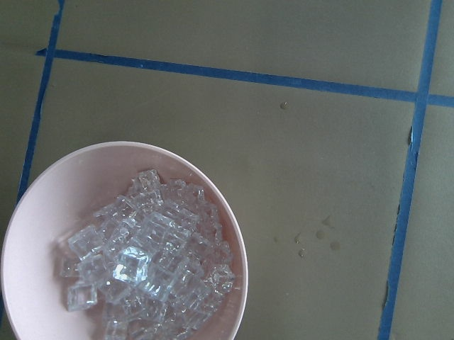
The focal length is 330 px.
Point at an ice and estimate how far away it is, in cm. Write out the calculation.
Position in the image: (82, 297)
Endpoints: (67, 297), (96, 297)
Span in pixels = 96 - 67 = 29 px
Actual span ≈ 2.8 cm
Depth = focal length · actual span / span in pixels = 330 · 2.8 / 29 = 31.9 cm
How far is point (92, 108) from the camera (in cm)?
36.7
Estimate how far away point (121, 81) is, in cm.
36.4
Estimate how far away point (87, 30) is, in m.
0.37
